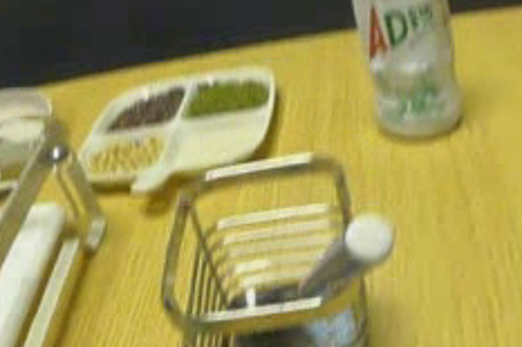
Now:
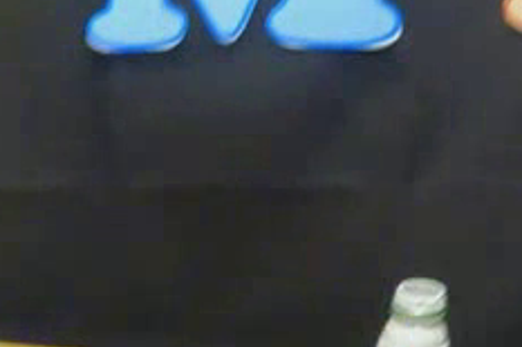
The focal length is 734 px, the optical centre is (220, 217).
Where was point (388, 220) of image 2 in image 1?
out of view
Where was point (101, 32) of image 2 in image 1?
out of view
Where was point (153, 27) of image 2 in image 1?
out of view
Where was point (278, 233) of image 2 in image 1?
out of view
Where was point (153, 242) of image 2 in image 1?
out of view
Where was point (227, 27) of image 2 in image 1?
out of view
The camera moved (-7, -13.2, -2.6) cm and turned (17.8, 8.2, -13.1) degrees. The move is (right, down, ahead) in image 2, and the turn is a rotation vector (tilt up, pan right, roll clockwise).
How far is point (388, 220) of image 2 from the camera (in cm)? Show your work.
In image 1: out of view, so can't triangulate
Depth ≈ 82.0 cm
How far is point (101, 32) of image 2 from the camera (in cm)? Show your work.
In image 1: out of view, so can't triangulate
Depth ≈ 78.2 cm
